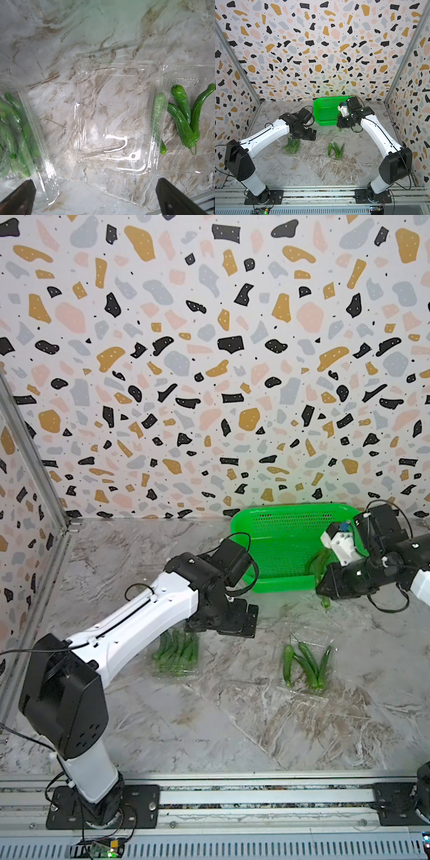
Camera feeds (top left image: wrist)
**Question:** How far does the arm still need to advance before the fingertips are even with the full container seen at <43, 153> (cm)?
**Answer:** About 11.0 cm.

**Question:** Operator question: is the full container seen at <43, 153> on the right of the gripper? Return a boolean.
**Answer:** False

